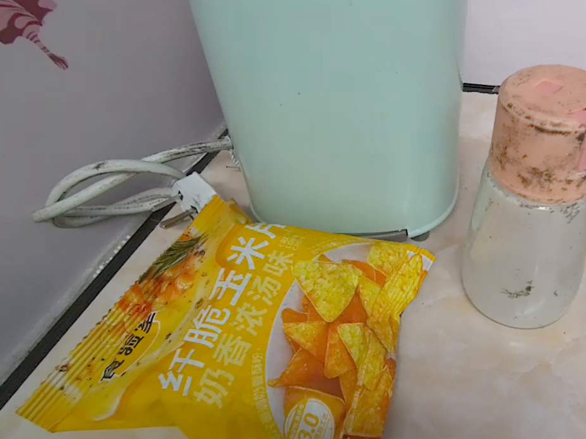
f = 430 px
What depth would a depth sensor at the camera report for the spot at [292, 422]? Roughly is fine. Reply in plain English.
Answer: It's 17 centimeters away.
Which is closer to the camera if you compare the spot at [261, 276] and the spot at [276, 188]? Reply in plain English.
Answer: The spot at [261, 276], it seems.
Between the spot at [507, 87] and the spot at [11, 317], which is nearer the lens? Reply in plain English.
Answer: The closer one is the spot at [507, 87].
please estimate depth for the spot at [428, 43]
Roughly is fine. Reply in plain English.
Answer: Roughly 18 centimeters.
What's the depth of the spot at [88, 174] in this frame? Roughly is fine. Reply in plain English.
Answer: Looks like 31 centimeters.
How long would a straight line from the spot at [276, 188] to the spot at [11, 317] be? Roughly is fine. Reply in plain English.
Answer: Straight line: 19 centimeters.
